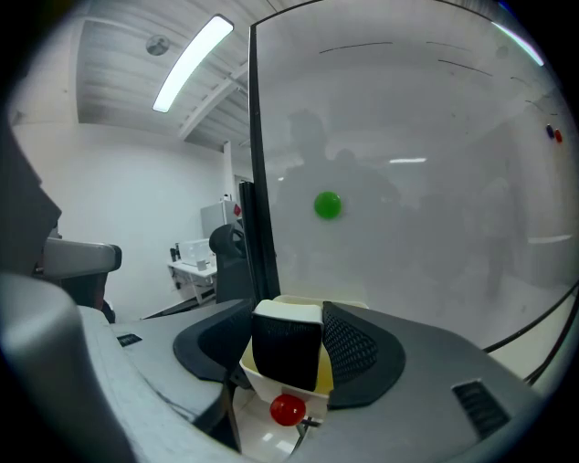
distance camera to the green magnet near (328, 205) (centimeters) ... 15.8
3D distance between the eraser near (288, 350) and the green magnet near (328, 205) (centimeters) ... 14.6
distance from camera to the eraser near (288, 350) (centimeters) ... 7.8
